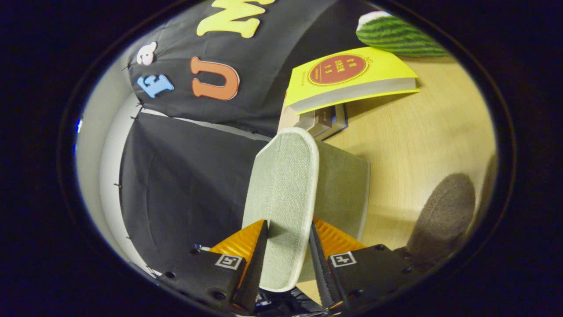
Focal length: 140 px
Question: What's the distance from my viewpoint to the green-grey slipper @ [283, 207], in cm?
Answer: About 12.8 centimetres.

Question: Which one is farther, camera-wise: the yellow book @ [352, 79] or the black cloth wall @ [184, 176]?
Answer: The black cloth wall.

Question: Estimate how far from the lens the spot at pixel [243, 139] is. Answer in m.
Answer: About 1.000 metres.

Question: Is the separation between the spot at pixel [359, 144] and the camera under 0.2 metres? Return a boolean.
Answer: False

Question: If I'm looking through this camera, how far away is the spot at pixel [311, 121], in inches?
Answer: About 12.1 inches.

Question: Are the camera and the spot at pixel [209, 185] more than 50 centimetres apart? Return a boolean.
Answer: True

